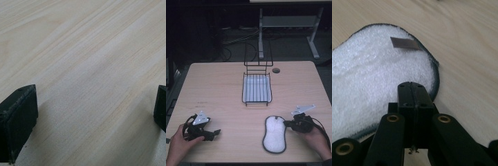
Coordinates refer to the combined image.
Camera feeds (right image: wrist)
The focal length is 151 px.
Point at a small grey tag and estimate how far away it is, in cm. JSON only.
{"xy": [405, 43], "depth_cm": 14.6}
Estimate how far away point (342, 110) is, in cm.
12.8
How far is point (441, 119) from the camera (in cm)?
7.0
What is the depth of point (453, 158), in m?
0.05
